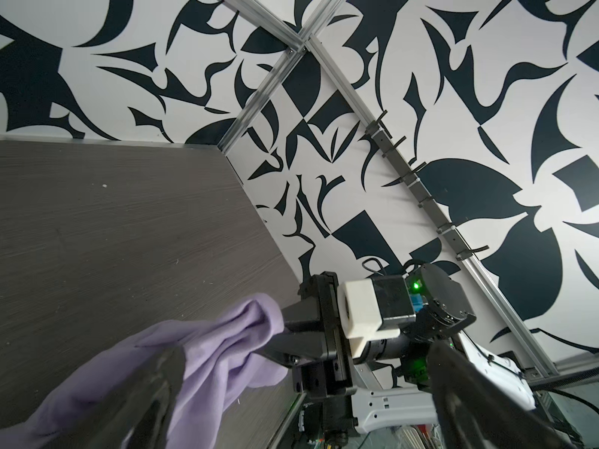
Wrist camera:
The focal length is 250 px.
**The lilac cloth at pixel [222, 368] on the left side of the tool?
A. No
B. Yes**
B

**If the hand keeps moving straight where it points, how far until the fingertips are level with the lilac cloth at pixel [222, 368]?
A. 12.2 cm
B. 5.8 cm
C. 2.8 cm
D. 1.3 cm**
B

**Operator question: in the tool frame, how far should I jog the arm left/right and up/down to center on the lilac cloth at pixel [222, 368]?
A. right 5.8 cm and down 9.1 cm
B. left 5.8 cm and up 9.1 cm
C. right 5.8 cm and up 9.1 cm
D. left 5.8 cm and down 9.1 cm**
D

